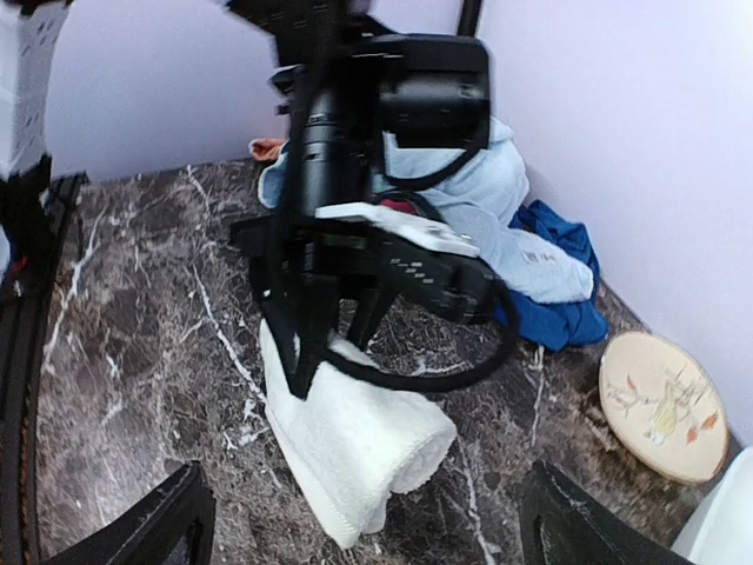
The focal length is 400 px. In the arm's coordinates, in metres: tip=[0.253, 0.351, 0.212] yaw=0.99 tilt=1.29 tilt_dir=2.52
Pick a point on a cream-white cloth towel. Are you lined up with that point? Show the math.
Cream-white cloth towel: pixel (361, 441)
Where the gripper would land, going straight down: below the picture
Gap right in the picture ≈ 0.008 m
Gap up in the picture ≈ 0.051 m
Picture right, in the arm's axes = (cos(yaw), sin(yaw)) = (cos(0.99), sin(0.99)) = (0.549, 0.836)
Picture up, in the arm's axes = (-sin(yaw), cos(yaw)) = (-0.836, 0.549)
Move = gap right · picture right + gap up · picture up = 0.008 · (0.549, 0.836) + 0.051 · (-0.836, 0.549) = (-0.038, 0.035) m
Goal = tip + move = (0.253, 0.351) + (-0.038, 0.035) = (0.215, 0.386) m
Length of the move = √((-0.038)² + 0.035²) = 0.052 m
Lined up (within 0.02 m)? 0.052 ≥ 0.02, so no
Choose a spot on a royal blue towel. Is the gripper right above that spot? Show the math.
Royal blue towel: pixel (555, 326)
Where the gripper would land, going straight down: below the picture
Gap right in the picture ≈ 0.228 m
Gap up in the picture ≈ 0.231 m
Picture right, in the arm's axes = (cos(yaw), sin(yaw)) = (cos(0.99), sin(0.99)) = (0.549, 0.836)
Picture up, in the arm's axes = (-sin(yaw), cos(yaw)) = (-0.836, 0.549)
Move = gap right · picture right + gap up · picture up = 0.228 · (0.549, 0.836) + 0.231 · (-0.836, 0.549) = (-0.068, 0.317) m
Goal = tip + move = (0.253, 0.351) + (-0.068, 0.317) = (0.185, 0.668) m
Length of the move = √((-0.068)² + 0.317²) = 0.324 m
Lined up (within 0.02 m)? 0.324 ≥ 0.02, so no
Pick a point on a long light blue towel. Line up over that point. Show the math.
Long light blue towel: pixel (477, 200)
Where the gripper would land, going straight down: below the picture
Gap right in the picture ≈ 0.142 m
Gap up in the picture ≈ 0.360 m
Picture right, in the arm's axes = (cos(yaw), sin(yaw)) = (cos(0.99), sin(0.99)) = (0.549, 0.836)
Picture up, in the arm's axes = (-sin(yaw), cos(yaw)) = (-0.836, 0.549)
Move = gap right · picture right + gap up · picture up = 0.142 · (0.549, 0.836) + 0.360 · (-0.836, 0.549) = (-0.223, 0.316) m
Goal = tip + move = (0.253, 0.351) + (-0.223, 0.316) = (0.030, 0.667) m
Length of the move = √((-0.223)² + 0.316²) = 0.387 m
Lined up to begin with (within 0.02 m)? 0.387 ≥ 0.02, so no
